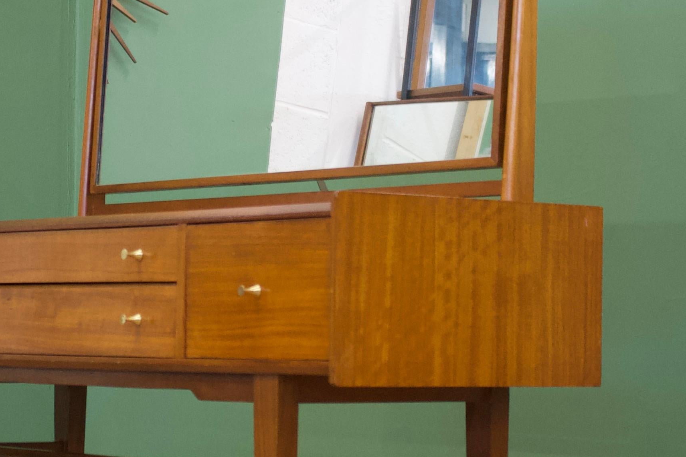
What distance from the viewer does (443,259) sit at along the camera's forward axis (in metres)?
1.93

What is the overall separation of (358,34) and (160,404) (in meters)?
1.64

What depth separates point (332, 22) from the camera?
7.89ft

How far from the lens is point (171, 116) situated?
2555 millimetres

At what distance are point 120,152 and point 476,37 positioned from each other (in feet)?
2.62

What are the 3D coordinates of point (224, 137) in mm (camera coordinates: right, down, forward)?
(-207, -159, 2459)

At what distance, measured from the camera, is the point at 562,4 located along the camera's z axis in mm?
3069

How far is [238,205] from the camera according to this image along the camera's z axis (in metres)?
2.44

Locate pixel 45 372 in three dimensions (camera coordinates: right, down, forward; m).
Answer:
(-0.48, 0.23, 2.22)

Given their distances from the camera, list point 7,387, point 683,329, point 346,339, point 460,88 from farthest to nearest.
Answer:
point 7,387, point 683,329, point 460,88, point 346,339

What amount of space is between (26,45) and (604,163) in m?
1.72

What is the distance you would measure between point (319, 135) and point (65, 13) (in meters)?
1.84

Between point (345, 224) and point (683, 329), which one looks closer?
point (345, 224)

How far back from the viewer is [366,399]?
213 cm

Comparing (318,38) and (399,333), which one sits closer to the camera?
(399,333)

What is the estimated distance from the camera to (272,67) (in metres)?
2.49

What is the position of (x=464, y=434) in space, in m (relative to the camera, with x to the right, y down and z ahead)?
(0.27, 0.46, 3.15)

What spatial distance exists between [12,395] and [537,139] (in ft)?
5.38

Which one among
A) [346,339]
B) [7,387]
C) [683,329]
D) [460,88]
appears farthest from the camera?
[7,387]

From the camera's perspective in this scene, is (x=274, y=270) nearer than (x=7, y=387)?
Yes

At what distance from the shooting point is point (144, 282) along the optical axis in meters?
2.05

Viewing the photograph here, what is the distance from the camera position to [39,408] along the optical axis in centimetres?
387

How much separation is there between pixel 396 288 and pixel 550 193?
48.9 inches
